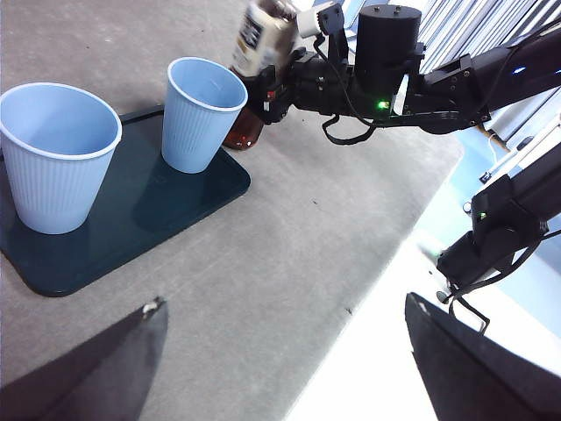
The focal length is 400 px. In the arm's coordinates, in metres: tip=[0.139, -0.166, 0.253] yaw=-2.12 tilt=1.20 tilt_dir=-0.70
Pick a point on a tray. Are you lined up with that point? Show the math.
Tray: pixel (150, 211)
Where the gripper would land if lowered straight down: below the image
Offset right in the image ≈ -0.068 m
Offset up in the image ≈ 0.228 m
Image right, in the arm's axes = (cos(yaw), sin(yaw)) = (cos(-2.12), sin(-2.12)) = (-0.522, -0.853)
Image up, in the arm's axes = (-sin(yaw), cos(yaw)) = (0.853, -0.522)
Move = offset right × image right + offset up × image up = -0.068 × (-0.522, -0.853) + 0.228 × (0.853, -0.522) = (0.230, -0.061) m
New position = tip + move = (0.139, -0.166) + (0.230, -0.061) = (0.369, -0.227) m
Distance to move = √(0.230² + (-0.061)²) = 0.238 m
Lined up (within 0.02 m)? 0.238 ≥ 0.02, so no
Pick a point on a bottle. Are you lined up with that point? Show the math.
Bottle: pixel (263, 31)
Where the gripper would land if lowered straight down: below the image
Offset right in the image ≈ -0.008 m
Offset up in the image ≈ 0.371 m
Image right, in the arm's axes = (cos(yaw), sin(yaw)) = (cos(-2.12), sin(-2.12)) = (-0.522, -0.853)
Image up, in the arm's axes = (-sin(yaw), cos(yaw)) = (0.853, -0.522)
Move = offset right × image right + offset up × image up = -0.008 × (-0.522, -0.853) + 0.371 × (0.853, -0.522) = (0.321, -0.187) m
New position = tip + move = (0.139, -0.166) + (0.321, -0.187) = (0.460, -0.353) m
Distance to move = √(0.321² + (-0.187)²) = 0.371 m
Lined up (within 0.02 m)? 0.371 ≥ 0.02, so no
